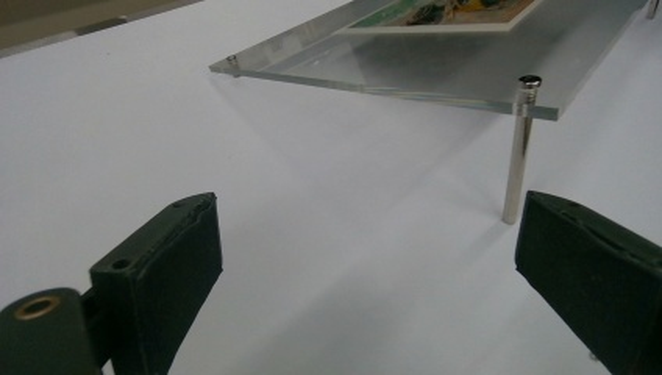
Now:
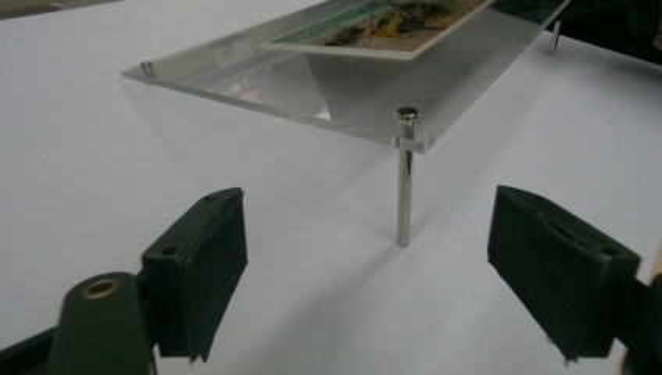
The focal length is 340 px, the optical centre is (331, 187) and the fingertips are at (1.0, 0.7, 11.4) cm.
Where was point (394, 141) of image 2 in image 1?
[516, 110]
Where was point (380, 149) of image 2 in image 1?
[473, 126]
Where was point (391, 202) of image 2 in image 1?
[490, 179]
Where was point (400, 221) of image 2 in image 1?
[509, 196]
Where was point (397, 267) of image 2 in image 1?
[503, 247]
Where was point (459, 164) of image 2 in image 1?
[561, 139]
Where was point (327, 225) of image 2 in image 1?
[426, 203]
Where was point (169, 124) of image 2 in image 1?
[258, 113]
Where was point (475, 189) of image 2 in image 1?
[582, 164]
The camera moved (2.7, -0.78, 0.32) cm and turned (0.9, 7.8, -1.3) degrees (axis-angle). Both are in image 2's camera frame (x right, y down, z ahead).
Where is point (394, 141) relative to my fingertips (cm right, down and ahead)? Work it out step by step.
In image 1: (516, 110)
Lens distortion: small
Without the rotation = (516, 110) rotated by (-0.9, -7.8, 1.3) degrees = (461, 124)
Parallax in x = 461 - 394 = 67 px
Pixels from centre = 461 - 331 = 130 px
Depth = (focal length · move right - pixels from centre · move ahead) / parallax = (340 · 2.7 - 130 · 0.32) / 67 = (918 - 41.6) / 67 = 876.4 / 67 = 13.1 cm
Right of the camera = (x - centre x) · depth / focal length = (394 - 331) · 13.1 / 340 = 2.4 cm
Down from the camera = (y - centre y) · depth / focal length = (141 - 187) · 13.1 / 340 = -1.8 cm
Offset = (right, down, depth) - fingertips = (2.4, -1.8, 13.1) - (1.0, 0.7, 11.4) = (1.4, -2.5, 1.7) cm
Would the fingertips close on that exact spot? no
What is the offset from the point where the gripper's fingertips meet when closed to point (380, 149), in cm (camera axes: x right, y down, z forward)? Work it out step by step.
In image 1: (473, 126)
Lens distortion: small
Without the rotation = (473, 126) rotated by (-0.9, -7.8, 1.3) degrees = (422, 137)
Parallax in x = 422 - 380 = 42 px
Pixels from centre = 422 - 331 = 91 px
Depth = (focal length · move right - pixels from centre · move ahead) / parallax = (340 · 2.7 - 91 · 0.32) / 42 = (918 - 29.12) / 42 = 888.88 / 42 = 21.2 cm
Right of the camera = (x - centre x) · depth / focal length = (380 - 331) · 21.2 / 340 = 3.1 cm
Down from the camera = (y - centre y) · depth / focal length = (149 - 187) · 21.2 / 340 = -2.4 cm
Offset = (right, down, depth) - fingertips = (3.1, -2.4, 21.2) - (1.0, 0.7, 11.4) = (2.1, -3.1, 9.8) cm
Would the fingertips close on that exact spot? no
